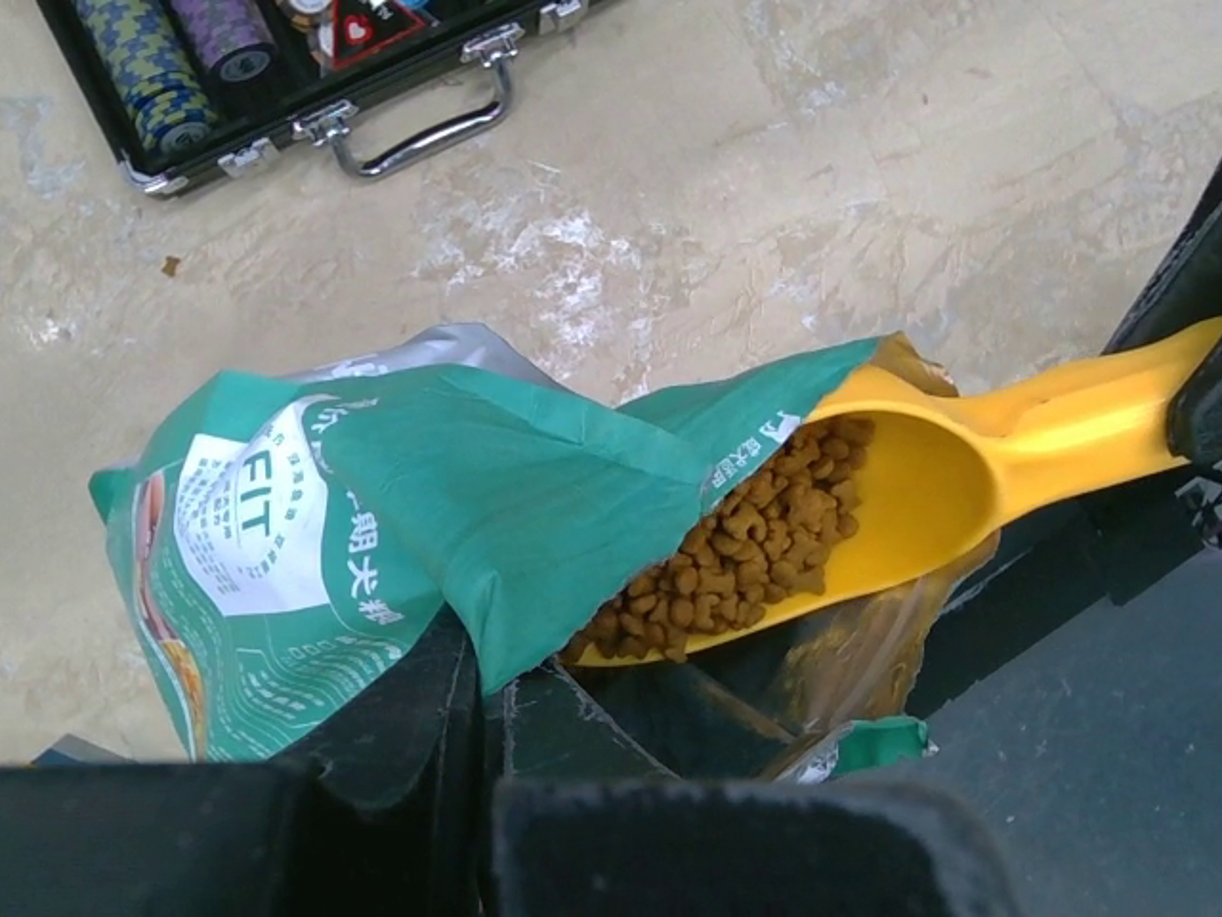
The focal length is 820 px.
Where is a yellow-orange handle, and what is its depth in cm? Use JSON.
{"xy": [1068, 428], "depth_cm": 16.4}
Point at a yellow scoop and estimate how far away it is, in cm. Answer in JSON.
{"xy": [982, 457], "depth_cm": 16.5}
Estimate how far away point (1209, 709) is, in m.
0.500
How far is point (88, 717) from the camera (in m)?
0.459
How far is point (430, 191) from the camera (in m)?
0.454
